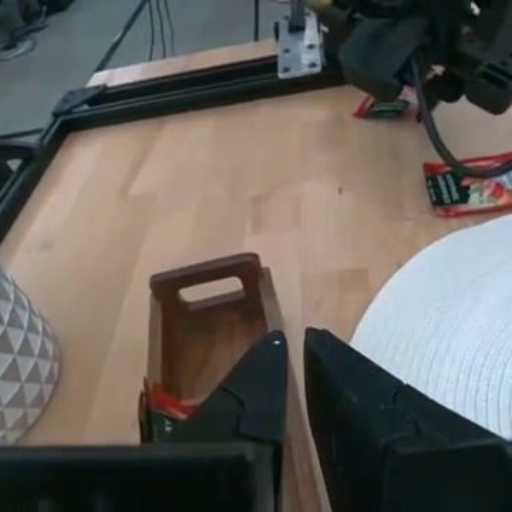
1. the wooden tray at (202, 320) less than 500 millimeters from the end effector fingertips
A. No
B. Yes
B.
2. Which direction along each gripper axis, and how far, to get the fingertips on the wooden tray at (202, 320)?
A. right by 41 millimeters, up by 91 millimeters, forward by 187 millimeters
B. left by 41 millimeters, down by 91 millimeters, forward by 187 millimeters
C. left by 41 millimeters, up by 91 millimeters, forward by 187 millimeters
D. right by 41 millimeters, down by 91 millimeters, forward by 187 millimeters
B.
